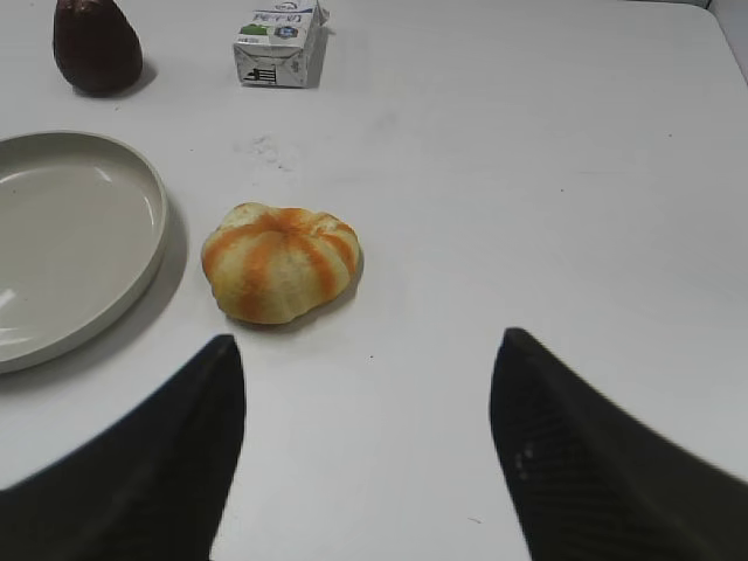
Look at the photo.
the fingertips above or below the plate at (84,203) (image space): Below.
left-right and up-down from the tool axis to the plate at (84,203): 0.223 m left and 0.078 m down.
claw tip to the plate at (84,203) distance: 0.420 m.
